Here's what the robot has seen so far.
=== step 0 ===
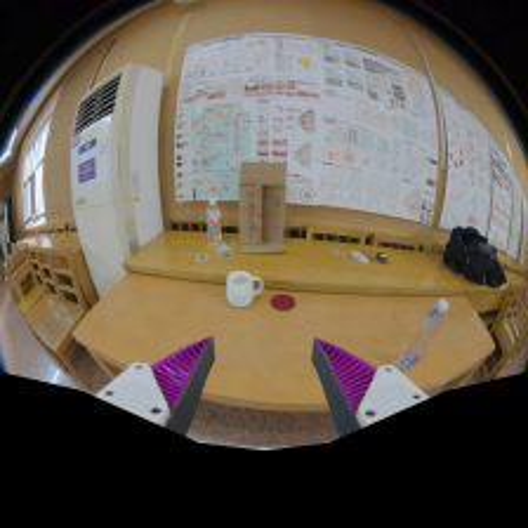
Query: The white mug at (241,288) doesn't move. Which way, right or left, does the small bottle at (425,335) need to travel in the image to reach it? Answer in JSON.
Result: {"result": "left"}
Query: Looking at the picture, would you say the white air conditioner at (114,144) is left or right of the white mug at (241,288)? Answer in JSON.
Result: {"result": "left"}
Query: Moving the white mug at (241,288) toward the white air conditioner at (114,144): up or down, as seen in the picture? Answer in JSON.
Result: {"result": "up"}
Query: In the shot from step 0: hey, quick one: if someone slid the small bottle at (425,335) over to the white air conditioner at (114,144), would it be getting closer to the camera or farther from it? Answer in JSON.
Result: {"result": "farther"}
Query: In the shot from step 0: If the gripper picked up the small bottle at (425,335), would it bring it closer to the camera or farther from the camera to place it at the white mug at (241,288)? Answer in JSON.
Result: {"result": "farther"}
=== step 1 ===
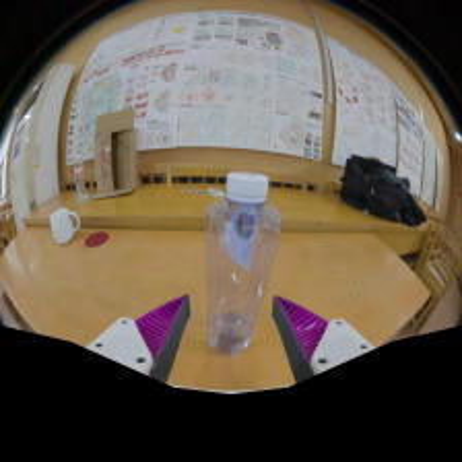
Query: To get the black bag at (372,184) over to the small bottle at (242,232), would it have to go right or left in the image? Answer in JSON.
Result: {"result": "left"}
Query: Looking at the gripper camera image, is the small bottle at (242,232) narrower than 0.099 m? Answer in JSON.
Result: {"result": true}
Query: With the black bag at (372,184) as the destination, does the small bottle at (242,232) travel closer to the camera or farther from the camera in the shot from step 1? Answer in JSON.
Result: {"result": "farther"}
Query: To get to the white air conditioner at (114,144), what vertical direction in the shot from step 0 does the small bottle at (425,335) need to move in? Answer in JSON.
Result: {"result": "up"}
